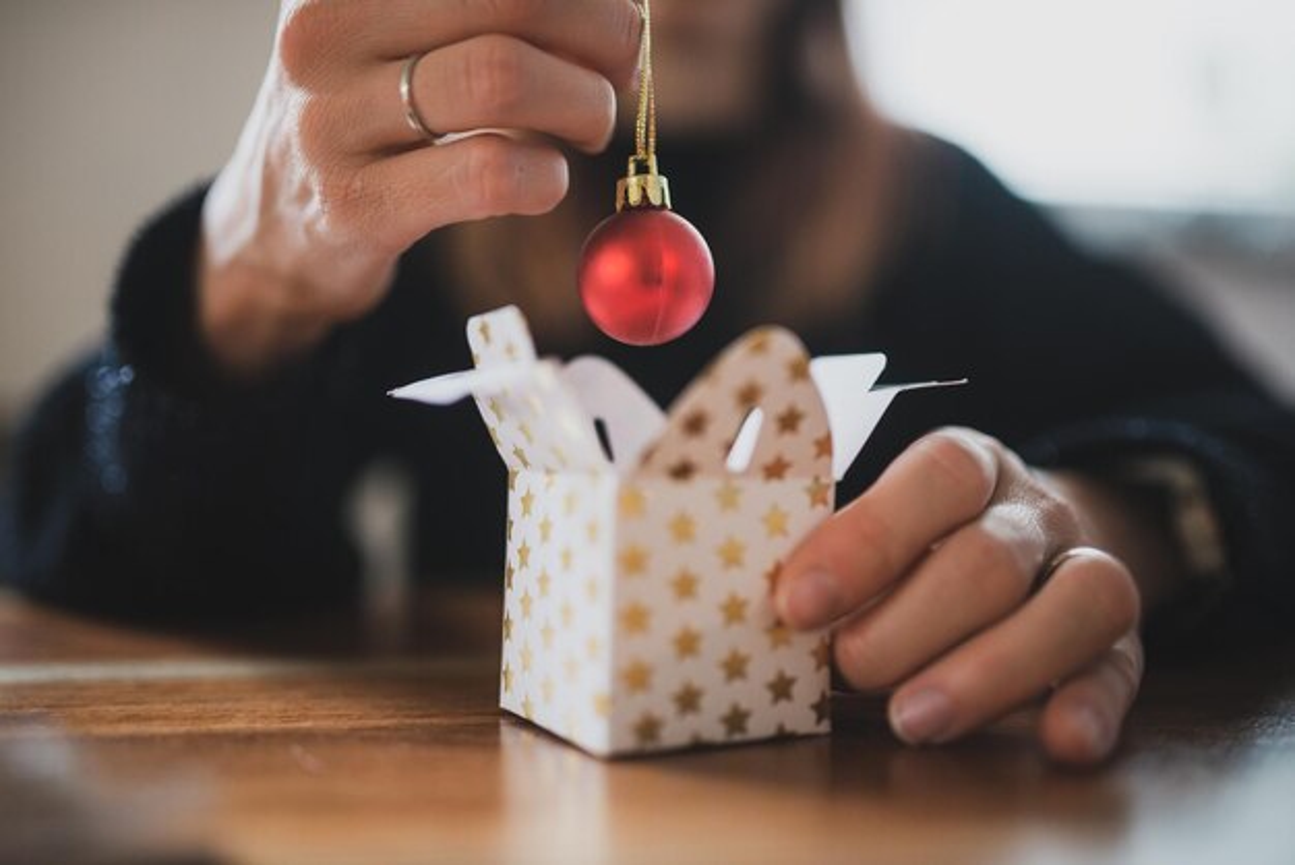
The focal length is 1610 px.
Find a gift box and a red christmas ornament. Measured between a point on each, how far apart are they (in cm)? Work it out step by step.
Gift box: at (660, 534), depth ≈ 32.7 cm
Red christmas ornament: at (646, 276), depth ≈ 34.1 cm
Difference in the image plane ≈ 5.4 cm
Depth difference = 34.1 - 32.7 = 1.4 cm
Straight-line distance = sqrt(difference in the image plane^2 + depth difference^2) = sqrt(5.4^2 + 1.4^2) = 5.6 cm
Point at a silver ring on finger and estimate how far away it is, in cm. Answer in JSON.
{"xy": [410, 102], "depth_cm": 37.4}
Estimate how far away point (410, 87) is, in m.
0.37
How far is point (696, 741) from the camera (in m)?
0.34
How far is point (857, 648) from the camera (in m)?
0.34
